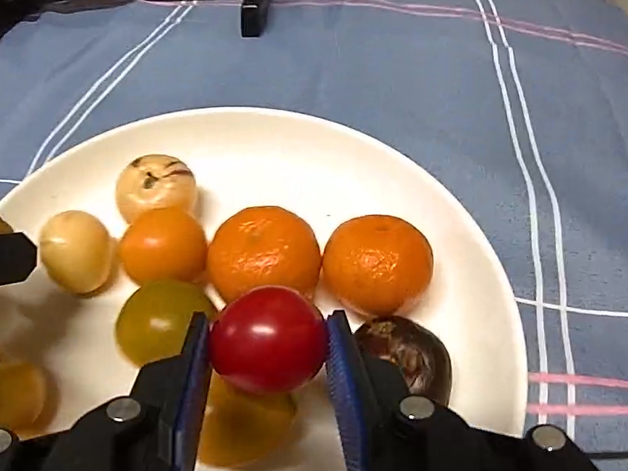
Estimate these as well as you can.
Input: In the camera image, which one lacks the other on its left side: the red tomato at pixel 267,341 or the orange fruit at pixel 375,263?
Output: the red tomato
Input: Suppose both were swapped for identical balls at the same spots. Which ball would appear tinier, the orange fruit at pixel 375,263 or the red tomato at pixel 267,341?
Output: the orange fruit
Input: If the red tomato at pixel 267,341 drifted to the right in the image, would it gain clearance from the orange fruit at pixel 375,263?
Output: no
